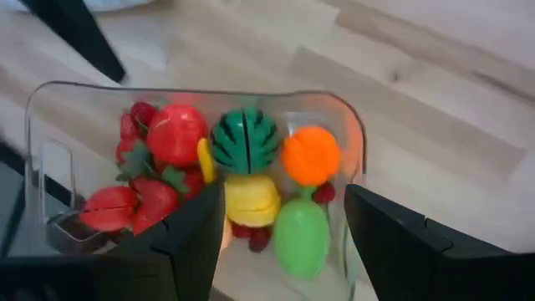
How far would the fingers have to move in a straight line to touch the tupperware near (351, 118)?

Approx. 6.8 inches.

